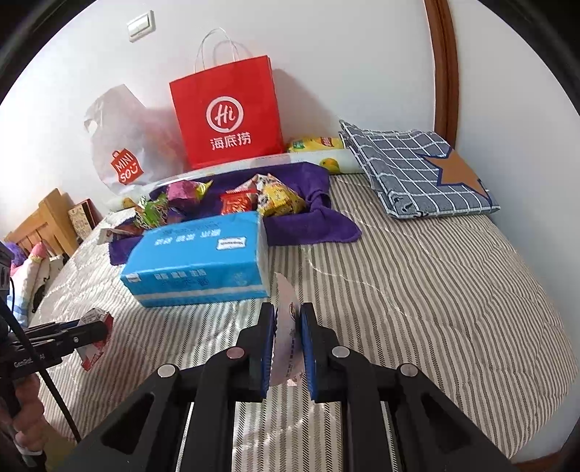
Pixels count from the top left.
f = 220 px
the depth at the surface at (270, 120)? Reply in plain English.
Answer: Roughly 0.432 m from the viewpoint.
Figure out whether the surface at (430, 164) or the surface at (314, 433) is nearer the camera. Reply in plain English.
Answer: The surface at (314, 433) is closest.
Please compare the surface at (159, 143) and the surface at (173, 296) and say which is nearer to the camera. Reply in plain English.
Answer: the surface at (173, 296)
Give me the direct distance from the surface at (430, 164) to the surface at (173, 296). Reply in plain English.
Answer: 0.503 m or so.
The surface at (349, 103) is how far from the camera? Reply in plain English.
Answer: Roughly 0.501 m.
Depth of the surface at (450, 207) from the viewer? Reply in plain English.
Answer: 0.286 m, roughly.
